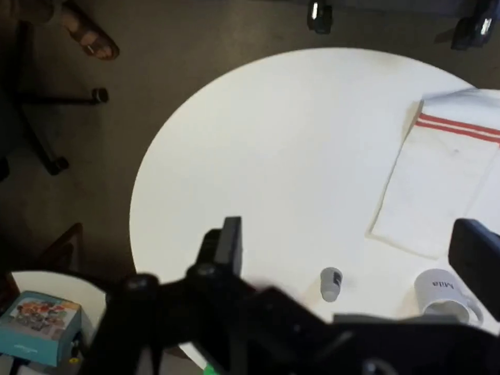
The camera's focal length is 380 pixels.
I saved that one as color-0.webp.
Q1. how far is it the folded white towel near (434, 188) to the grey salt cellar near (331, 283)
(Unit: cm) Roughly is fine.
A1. About 27cm.

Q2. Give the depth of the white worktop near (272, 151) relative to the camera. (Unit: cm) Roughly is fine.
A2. The white worktop near (272, 151) sits about 76cm away.

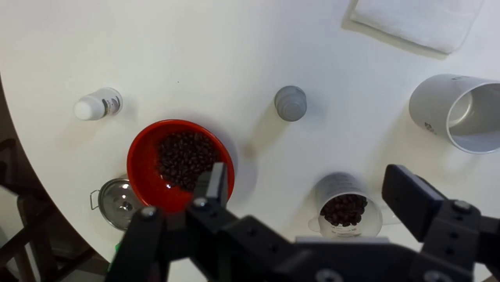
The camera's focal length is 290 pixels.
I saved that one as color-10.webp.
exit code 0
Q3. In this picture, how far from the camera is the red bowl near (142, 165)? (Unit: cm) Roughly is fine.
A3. The depth is 45cm.

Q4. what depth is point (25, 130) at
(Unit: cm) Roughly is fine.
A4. It's 51cm away.

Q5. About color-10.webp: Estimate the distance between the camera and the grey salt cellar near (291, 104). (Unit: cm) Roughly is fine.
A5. 35cm, roughly.

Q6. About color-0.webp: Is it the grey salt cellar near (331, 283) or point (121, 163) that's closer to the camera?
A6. That would be the grey salt cellar near (331, 283).

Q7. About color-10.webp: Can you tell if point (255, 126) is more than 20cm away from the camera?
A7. Yes.

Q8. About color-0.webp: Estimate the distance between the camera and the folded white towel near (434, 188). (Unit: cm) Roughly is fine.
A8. It's roughly 68cm from the lens.

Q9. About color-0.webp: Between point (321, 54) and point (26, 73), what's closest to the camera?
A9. Point (321, 54), it seems.

